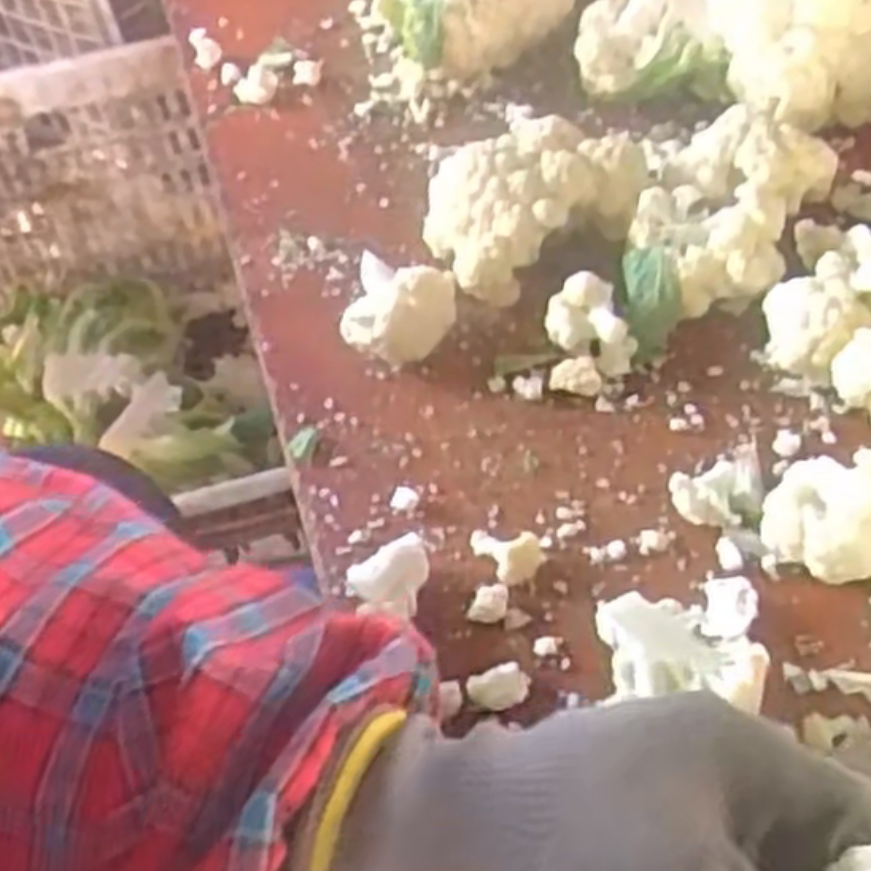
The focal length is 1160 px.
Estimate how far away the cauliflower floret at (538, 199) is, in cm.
57.0
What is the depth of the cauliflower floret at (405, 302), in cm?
52.6
